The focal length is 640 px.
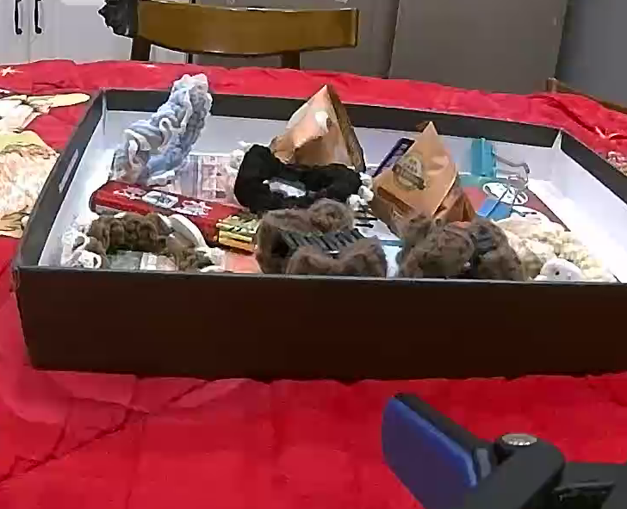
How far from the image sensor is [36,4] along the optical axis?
1584 mm

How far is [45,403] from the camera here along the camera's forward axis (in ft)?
0.633

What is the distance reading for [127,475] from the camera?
175 millimetres

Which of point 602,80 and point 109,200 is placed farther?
point 602,80

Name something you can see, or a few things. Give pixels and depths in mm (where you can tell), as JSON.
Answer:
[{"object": "red bar", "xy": [164, 204], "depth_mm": 291}, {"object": "black scrunchie", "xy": [295, 187]}, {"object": "shallow black box", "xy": [377, 325], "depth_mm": 217}, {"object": "blue-grey scrunchie", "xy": [168, 131], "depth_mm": 303}]

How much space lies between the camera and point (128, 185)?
0.304 m

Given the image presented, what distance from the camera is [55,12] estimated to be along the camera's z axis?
1606 mm

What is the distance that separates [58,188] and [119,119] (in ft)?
0.410

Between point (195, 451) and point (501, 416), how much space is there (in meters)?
0.109

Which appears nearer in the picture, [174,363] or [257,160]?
[174,363]

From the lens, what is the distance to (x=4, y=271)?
25.3cm

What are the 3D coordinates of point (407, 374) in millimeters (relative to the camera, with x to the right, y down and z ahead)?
(35, 43, 231)

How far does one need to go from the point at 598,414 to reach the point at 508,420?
0.139 feet

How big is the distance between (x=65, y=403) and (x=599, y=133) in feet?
1.933

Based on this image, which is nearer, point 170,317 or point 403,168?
point 170,317

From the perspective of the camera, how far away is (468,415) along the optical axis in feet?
0.723

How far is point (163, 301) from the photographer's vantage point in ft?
0.653

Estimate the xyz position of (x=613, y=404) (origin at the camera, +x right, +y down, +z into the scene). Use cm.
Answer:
(12.5, 6.0, 23.8)
